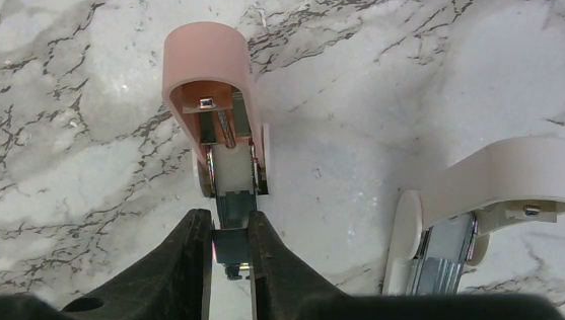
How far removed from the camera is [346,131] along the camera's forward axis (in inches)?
6.85

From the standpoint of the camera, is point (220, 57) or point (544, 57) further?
point (544, 57)

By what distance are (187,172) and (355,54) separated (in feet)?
0.263

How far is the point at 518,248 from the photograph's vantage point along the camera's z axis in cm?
18.5

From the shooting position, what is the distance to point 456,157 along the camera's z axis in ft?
0.580

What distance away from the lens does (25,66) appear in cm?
16.7

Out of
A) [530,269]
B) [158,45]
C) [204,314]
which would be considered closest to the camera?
[204,314]

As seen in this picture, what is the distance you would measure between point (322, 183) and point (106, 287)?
0.109 meters

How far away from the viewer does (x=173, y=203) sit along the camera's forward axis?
18.0 cm

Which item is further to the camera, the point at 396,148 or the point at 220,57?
the point at 396,148

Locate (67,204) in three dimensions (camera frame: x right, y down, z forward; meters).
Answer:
(-0.091, 0.019, 0.179)

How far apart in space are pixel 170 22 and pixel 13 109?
75 mm

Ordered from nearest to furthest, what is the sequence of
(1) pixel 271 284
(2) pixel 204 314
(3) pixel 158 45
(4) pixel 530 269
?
(1) pixel 271 284
(2) pixel 204 314
(3) pixel 158 45
(4) pixel 530 269

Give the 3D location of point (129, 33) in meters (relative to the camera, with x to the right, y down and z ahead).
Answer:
(-0.059, -0.049, 0.165)

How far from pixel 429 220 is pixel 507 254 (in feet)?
0.185

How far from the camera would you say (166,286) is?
3.17 inches

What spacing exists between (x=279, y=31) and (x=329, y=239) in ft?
0.280

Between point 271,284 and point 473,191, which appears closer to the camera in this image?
point 271,284

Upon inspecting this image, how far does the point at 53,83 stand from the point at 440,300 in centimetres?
17.4

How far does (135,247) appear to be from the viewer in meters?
0.184

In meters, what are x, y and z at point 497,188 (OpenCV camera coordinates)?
(0.053, 0.007, 0.113)

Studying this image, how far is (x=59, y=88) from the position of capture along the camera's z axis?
6.65 inches

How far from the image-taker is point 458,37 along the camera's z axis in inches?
6.58
